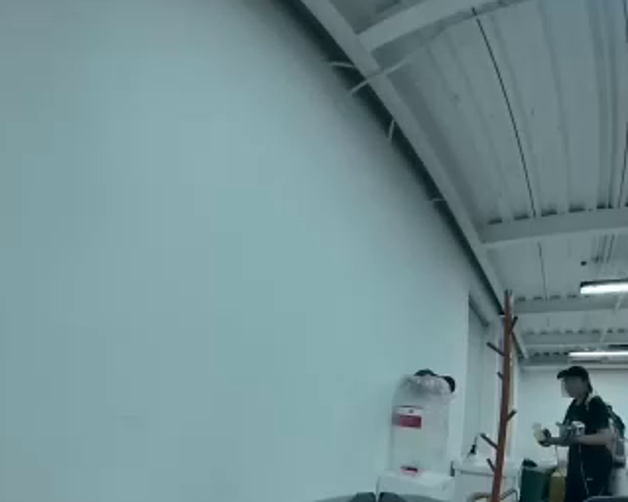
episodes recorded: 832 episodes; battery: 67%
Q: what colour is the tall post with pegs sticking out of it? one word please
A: brown
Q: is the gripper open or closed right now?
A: i can't tell, since not enough of the gripper is clearly in view.
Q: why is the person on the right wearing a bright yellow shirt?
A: the person's shirt is actually dark, not bright yellow.
Q: Compared with the point at (499, 115), is the coat stand at (502, 412) farther from the camera?
A: no
Q: The point at (335, 323): more than 6.9 ft from the lens or not?
A: no
Q: Tell me which of the point at (542, 276) and the point at (451, 109) is more distant from the lens.
A: the point at (542, 276)
Q: Would you say the point at (493, 239) is behind the point at (424, 260), depth-wise, from the camera's view?
A: yes
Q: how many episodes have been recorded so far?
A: 832 episodes have been recorded so far.
